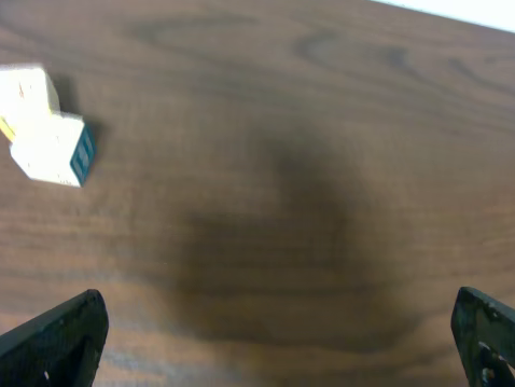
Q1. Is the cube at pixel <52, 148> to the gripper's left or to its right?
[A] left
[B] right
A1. [A] left

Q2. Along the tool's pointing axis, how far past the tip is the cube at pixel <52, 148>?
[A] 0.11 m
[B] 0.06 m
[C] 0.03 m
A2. [A] 0.11 m

